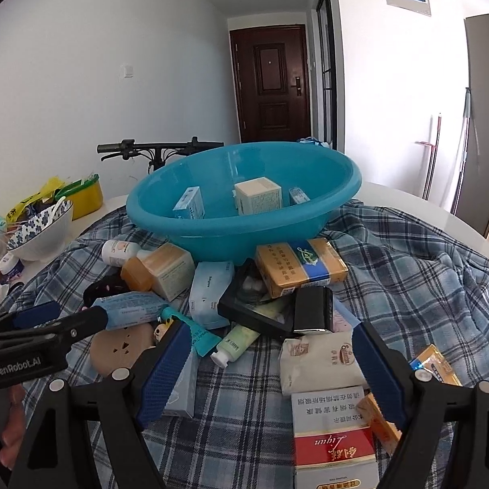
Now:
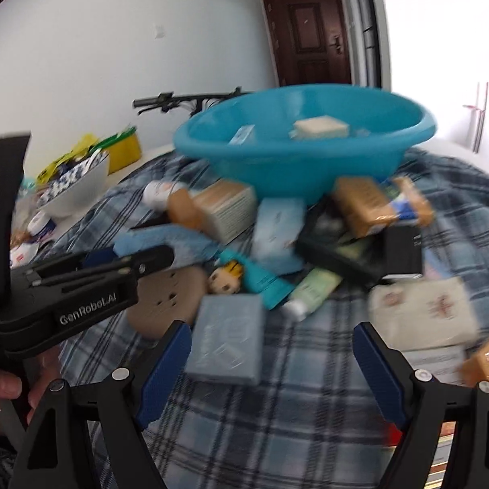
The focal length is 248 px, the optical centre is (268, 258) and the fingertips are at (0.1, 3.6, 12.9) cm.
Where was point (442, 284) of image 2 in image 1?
[343, 336]
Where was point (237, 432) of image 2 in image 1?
[178, 453]
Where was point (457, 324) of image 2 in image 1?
[353, 369]
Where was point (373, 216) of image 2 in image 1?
[284, 280]
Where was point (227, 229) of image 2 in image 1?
[170, 289]
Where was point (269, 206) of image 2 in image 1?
[203, 270]
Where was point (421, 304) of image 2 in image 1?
[324, 353]
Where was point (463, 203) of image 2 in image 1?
[384, 255]
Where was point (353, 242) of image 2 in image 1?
[271, 301]
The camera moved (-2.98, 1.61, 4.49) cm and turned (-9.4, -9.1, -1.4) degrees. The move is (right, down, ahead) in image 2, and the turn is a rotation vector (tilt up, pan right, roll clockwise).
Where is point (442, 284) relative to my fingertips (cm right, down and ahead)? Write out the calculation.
In image 1: (343, 336)
Lens distortion: too large to triangulate
Estimated depth ≈ 14.5 cm
Right of the camera ≈ 12.4 cm
Down from the camera ≈ 1.9 cm
Offset = (right, down, depth) - fingertips = (12.4, 1.9, 14.5) - (0.1, 3.6, 12.9) = (12.3, -1.7, 1.6) cm
Would the fingertips close on that exact spot? no
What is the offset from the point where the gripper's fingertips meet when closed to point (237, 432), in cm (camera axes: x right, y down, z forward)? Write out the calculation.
In image 1: (178, 453)
Lens distortion: too large to triangulate
Estimated depth ≈ 12.7 cm
Right of the camera ≈ -2.0 cm
Down from the camera ≈ 11.0 cm
Offset = (right, down, depth) - fingertips = (-2.0, 11.0, 12.7) - (0.1, 3.6, 12.9) = (-2.1, 7.4, -0.2) cm
Would the fingertips close on that exact spot? no
